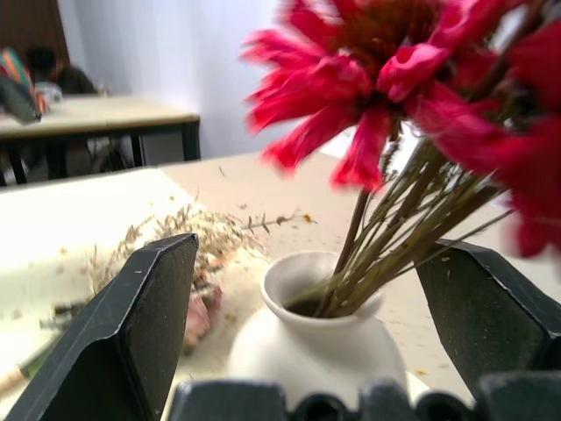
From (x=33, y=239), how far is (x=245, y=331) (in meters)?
0.429

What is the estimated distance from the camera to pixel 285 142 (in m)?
0.095

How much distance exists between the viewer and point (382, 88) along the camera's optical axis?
83 mm

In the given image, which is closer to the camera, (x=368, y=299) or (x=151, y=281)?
(x=151, y=281)

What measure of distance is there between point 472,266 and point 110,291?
76 mm

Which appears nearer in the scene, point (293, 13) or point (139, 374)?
point (139, 374)

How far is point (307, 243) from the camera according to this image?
0.457 meters

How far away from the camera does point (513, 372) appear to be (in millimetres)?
65

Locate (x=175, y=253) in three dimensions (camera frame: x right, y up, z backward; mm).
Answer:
(-25, -11, -85)

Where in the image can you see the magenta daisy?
(383, 59)

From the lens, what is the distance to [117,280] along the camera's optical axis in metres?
0.068

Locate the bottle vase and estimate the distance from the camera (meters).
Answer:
[319, 338], 0.133 meters

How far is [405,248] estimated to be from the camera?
95 millimetres

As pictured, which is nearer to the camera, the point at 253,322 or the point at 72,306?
the point at 253,322

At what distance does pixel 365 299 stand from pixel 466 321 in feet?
0.175

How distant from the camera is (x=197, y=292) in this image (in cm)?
26.6

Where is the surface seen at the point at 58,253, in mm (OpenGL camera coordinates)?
(-275, -55, -427)

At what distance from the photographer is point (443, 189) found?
88mm
